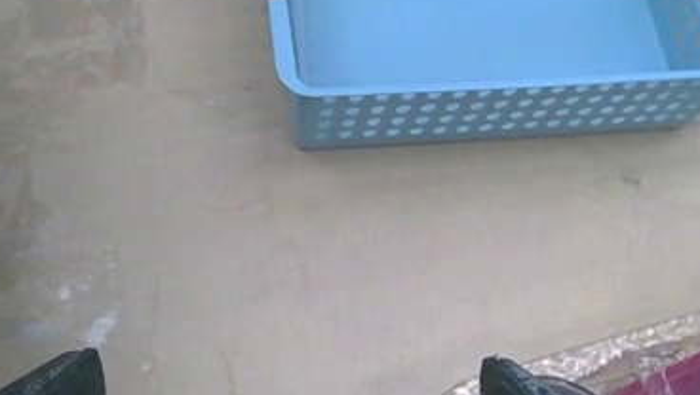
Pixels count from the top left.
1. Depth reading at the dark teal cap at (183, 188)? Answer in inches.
Not in view.
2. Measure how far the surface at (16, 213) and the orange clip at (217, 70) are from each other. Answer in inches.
Not in this picture.
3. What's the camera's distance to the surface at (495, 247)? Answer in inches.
20.2 inches.
